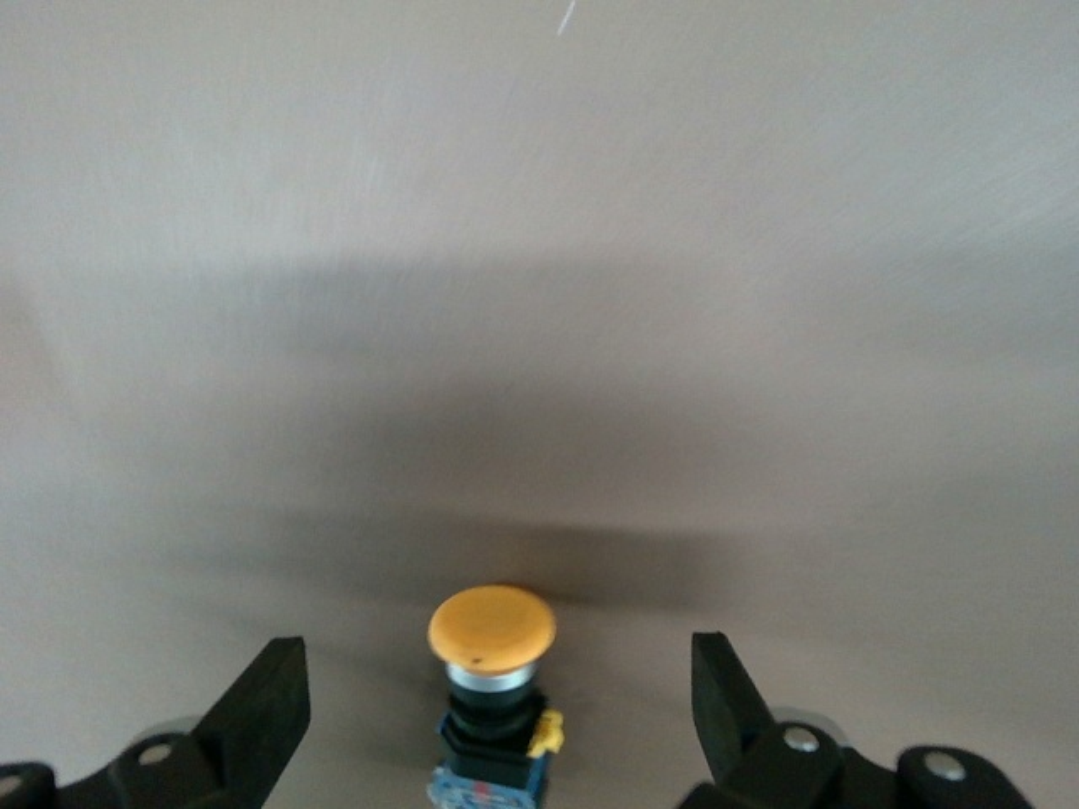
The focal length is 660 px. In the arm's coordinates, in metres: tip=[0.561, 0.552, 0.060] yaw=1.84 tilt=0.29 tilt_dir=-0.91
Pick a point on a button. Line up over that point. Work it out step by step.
Button: pixel (491, 629)
Where the gripper would land: (553, 550)
Gap right in the image ≈ -0.016 m
Gap up in the image ≈ -0.020 m
Image right, in the arm's axes = (cos(yaw), sin(yaw)) = (cos(1.84), sin(1.84)) = (-0.266, 0.964)
Image up, in the arm's axes = (-sin(yaw), cos(yaw)) = (-0.964, -0.266)
Move = gap right × image right + gap up × image up = -0.016 × (-0.266, 0.964) + (-0.020) × (-0.964, -0.266) = (0.024, -0.010) m
Goal = tip + move = (0.561, 0.552) + (0.024, -0.010) = (0.585, 0.542) m
Length of the move = √(0.024² + (-0.010)²) = 0.026 m
Lined up already (within 0.02 m)? 0.026 ≥ 0.02, so no
